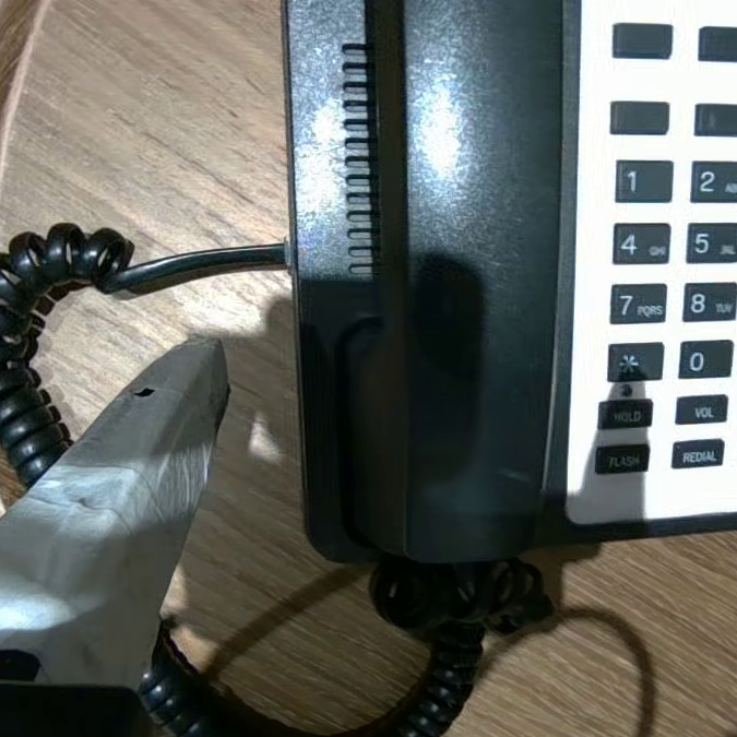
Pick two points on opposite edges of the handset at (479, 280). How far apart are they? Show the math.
Actual size ≈ 3.8 cm
Opposite edges: (375, 276), (557, 284)
Apparent size = √((557 − 375)² + (284 − 276)²) = 182 px
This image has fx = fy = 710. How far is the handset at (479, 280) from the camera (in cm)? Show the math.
Depth = focal length × actual size ÷ apparent size = 710 × 3.8 ÷ 182 = 14.8 cm
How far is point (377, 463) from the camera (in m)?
0.164
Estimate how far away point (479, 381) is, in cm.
14.9
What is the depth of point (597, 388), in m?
0.180
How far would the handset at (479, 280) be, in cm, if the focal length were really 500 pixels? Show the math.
Depth = focal length × actual size ÷ apparent size = 500 × 3.8 ÷ 182 = 10.4 cm
